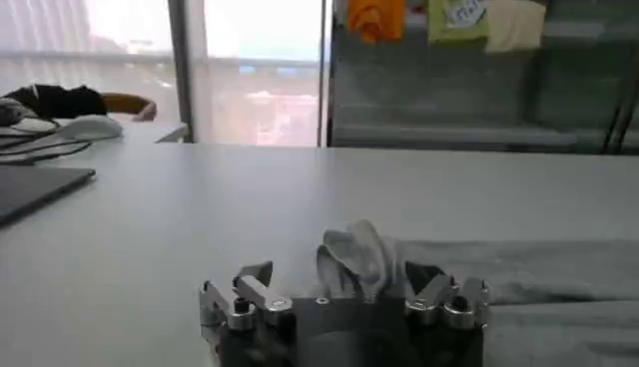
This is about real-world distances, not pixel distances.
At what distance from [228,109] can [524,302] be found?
1.677m

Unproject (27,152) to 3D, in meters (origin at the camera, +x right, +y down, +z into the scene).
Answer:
(-0.461, -0.056, 0.514)

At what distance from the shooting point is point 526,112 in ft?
4.880

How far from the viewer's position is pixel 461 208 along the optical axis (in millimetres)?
380

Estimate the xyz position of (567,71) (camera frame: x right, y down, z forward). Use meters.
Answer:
(0.964, -0.454, 1.274)

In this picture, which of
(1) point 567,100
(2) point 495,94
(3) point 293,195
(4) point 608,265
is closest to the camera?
(4) point 608,265

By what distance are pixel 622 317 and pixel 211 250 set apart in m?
0.303

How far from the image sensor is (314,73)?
1.627 metres

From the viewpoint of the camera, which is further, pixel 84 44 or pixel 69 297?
pixel 84 44

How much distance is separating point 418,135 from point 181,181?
0.919 meters

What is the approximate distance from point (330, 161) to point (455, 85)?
1190mm

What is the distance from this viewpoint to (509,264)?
0.892ft

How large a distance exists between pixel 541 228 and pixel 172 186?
422mm

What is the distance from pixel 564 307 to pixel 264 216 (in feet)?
0.858

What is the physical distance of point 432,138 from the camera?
1.163 metres

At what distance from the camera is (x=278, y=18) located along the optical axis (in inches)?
61.16

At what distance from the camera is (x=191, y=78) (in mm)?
1662

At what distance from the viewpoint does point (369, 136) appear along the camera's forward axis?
3.793 ft

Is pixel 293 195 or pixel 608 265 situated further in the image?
pixel 293 195

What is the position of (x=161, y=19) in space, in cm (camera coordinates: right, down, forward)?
(-76.9, -81.2, 157.6)

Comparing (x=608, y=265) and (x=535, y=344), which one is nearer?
(x=535, y=344)

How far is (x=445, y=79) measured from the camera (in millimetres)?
1470

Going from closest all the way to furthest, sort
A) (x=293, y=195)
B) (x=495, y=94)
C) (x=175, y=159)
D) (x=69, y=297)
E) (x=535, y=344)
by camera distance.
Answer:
(x=535, y=344) → (x=69, y=297) → (x=293, y=195) → (x=175, y=159) → (x=495, y=94)
